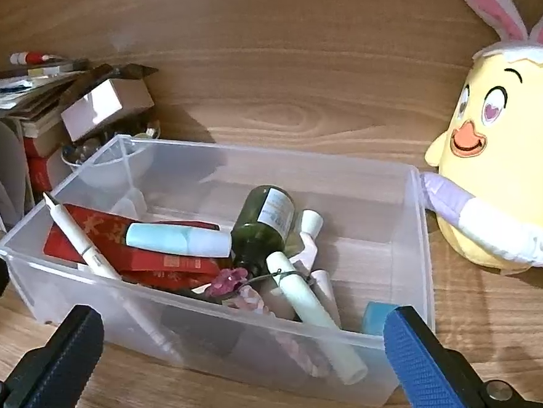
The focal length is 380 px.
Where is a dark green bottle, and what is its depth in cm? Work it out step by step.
Pixel: (263, 222)
Endpoints: (237, 219), (284, 240)
Apparent size = √((284 - 237)² + (240 - 219)²) = 51 px
Actual size ≈ 3.7 cm
Distance = focal length · actual size / apparent size = 380 · 3.7 / 51 = 27.6 cm
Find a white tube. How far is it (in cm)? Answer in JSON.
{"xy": [348, 367], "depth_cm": 17.2}
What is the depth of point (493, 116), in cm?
21.3
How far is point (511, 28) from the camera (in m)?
0.23
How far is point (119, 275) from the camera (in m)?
0.23
